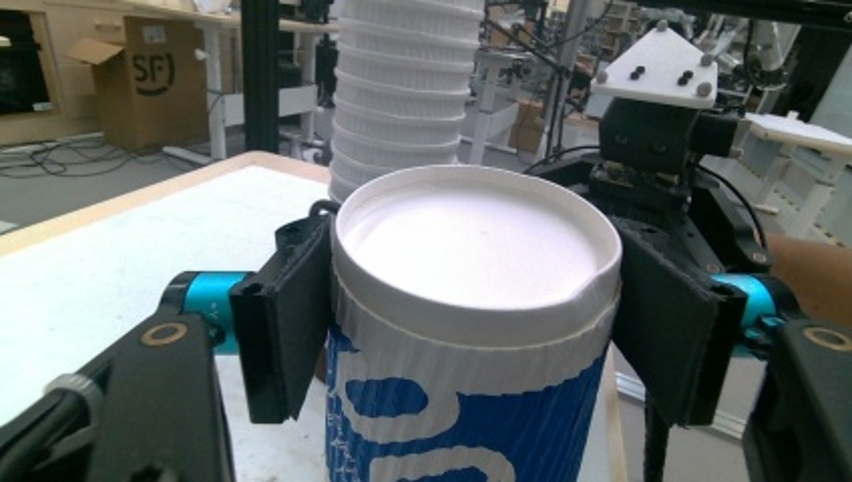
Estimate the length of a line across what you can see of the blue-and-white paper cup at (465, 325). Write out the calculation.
Real size ~ 5.4 cm
Endpoints: (337, 321), (610, 330)
Size in the image = sqrt((610 - 337)**2 + (330 - 321)**2) = 273 px
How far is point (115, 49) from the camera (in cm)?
203.4
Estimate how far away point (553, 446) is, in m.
0.085
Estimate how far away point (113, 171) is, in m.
2.024
